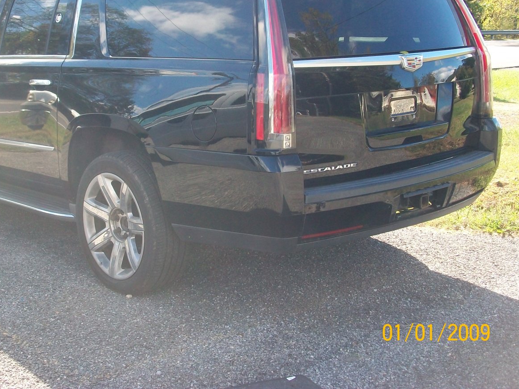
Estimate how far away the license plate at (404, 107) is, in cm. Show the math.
Edge pixels: (389, 105), (416, 105)
Actual size ≈ 13.6 cm
Apparent size = 416 - 389 = 27 px
Focal length ≈ 820 px
Distance = focal length × actual size / apparent size = 820 × 13.6 / 27 = 413.0 cm
